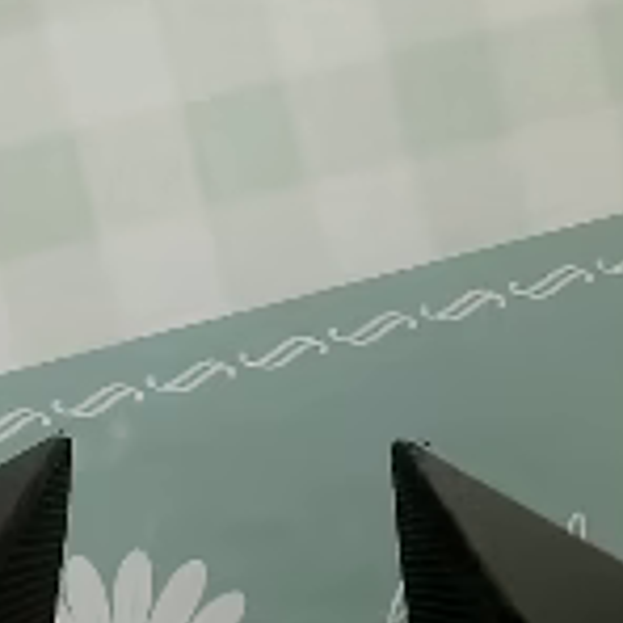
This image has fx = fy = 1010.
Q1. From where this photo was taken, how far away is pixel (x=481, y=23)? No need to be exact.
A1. Pixel (x=481, y=23) sits about 15 inches away.

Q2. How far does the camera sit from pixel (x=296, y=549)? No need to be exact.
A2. I'd say 15 inches.

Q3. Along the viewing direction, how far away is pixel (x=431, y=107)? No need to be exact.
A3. Roughly 15 inches from the viewpoint.

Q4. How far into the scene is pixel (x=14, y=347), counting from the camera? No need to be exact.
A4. Estimated at 14 inches.

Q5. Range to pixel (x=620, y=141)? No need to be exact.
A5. Its depth is about 15 inches.

